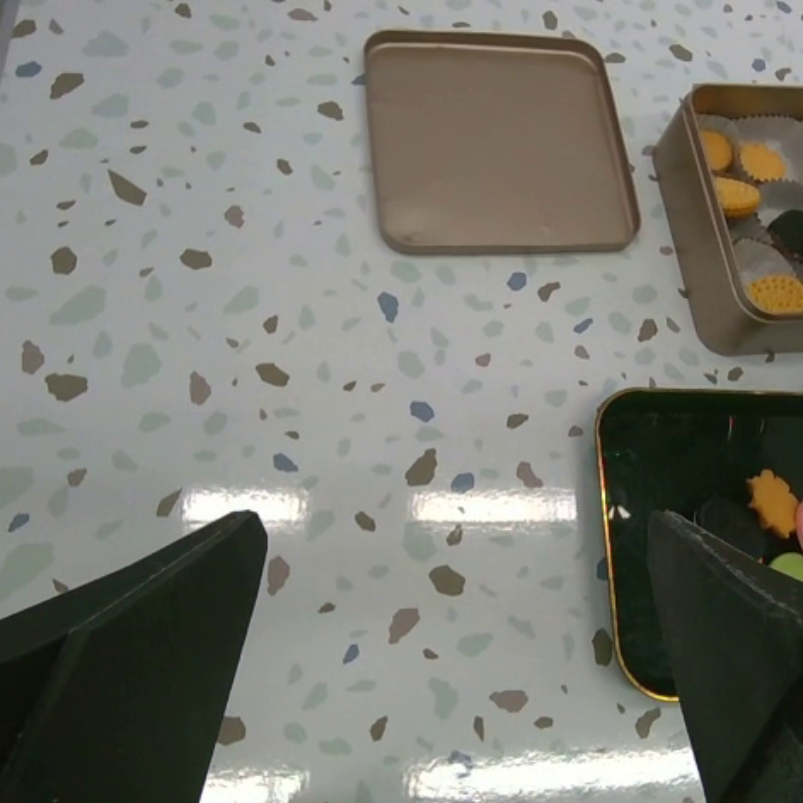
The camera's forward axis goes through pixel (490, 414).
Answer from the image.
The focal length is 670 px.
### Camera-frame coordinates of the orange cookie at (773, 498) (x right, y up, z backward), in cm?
(17.5, -5.2, -40.9)

